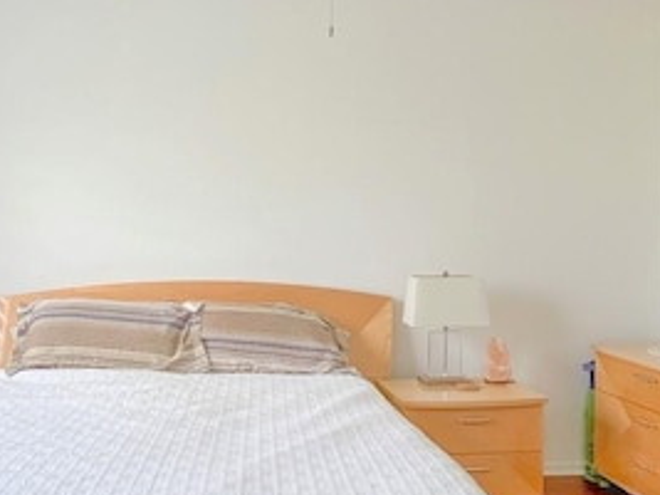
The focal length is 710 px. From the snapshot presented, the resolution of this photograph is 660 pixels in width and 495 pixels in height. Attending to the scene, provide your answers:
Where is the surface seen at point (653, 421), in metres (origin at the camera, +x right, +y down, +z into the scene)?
(1.32, 0.72, 3.05)

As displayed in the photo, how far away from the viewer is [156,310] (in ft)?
9.76

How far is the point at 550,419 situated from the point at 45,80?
292cm

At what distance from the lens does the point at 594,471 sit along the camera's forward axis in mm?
3519

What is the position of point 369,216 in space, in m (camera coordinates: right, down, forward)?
(0.18, -0.15, 3.44)

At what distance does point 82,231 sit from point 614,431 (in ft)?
8.48

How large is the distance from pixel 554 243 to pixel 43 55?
2.60m

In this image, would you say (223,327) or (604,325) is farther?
(604,325)

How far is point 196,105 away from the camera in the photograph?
131 inches

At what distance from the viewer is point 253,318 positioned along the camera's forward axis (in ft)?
9.78

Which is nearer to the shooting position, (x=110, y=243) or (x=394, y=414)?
(x=394, y=414)

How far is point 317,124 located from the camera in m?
3.41

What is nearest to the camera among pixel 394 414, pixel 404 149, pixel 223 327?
pixel 394 414

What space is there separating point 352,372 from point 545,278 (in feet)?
3.96

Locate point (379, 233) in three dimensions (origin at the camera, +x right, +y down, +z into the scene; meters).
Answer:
(0.22, -0.06, 3.45)

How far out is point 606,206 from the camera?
364 centimetres

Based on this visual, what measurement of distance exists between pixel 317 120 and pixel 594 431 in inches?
77.6

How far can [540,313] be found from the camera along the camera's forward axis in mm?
3585

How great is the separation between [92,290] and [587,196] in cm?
242

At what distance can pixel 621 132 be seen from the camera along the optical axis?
365 centimetres

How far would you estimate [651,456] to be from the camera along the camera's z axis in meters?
3.07

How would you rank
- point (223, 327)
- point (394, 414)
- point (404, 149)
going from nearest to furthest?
point (394, 414), point (223, 327), point (404, 149)

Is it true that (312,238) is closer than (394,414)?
No
